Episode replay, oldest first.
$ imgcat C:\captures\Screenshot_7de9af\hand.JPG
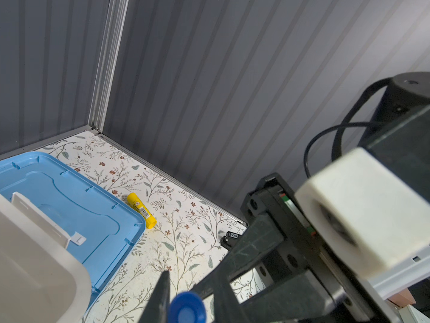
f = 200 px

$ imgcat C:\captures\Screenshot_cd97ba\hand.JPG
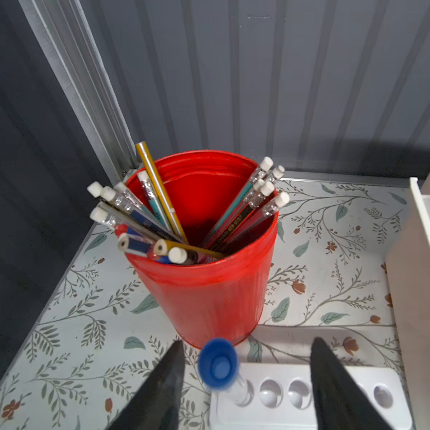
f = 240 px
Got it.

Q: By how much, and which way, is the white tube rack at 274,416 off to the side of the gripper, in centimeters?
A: right by 2.1
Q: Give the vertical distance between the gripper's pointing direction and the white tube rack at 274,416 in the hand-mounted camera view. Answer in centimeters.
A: down by 11.1
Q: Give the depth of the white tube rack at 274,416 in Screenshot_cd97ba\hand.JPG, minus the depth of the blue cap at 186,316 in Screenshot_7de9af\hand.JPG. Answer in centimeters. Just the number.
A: 9.3
